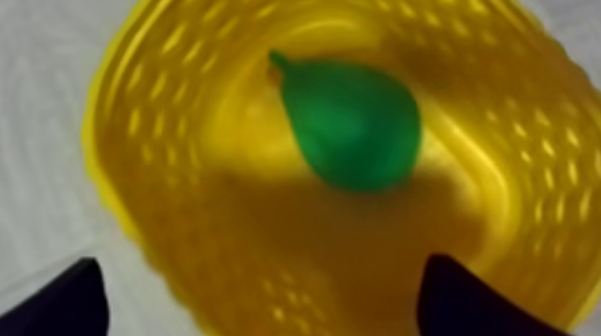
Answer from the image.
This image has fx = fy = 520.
Say which is more distant from the camera: pixel (149, 218) or pixel (365, 168).
=> pixel (365, 168)
So how far away from us is the yellow basket at (167, 83) in this picture? A rough figure will do.
=> 0.26 meters
Is it the green pear at (353, 121) or pixel (100, 243) that's closer to the camera?
=> the green pear at (353, 121)
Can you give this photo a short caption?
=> A robot's view into a basket
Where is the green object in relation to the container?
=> Inside it
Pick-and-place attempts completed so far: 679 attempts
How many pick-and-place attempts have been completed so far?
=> So far, 679 attempts have been completed.
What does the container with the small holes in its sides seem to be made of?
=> Plastic
